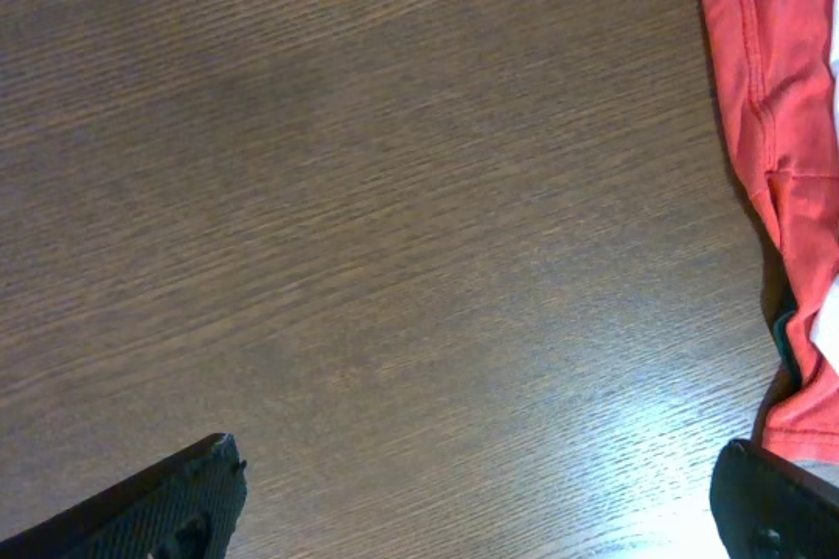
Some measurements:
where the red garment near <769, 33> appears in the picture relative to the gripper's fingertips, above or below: above
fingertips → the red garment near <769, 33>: 23.4 centimeters
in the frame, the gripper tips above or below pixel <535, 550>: above
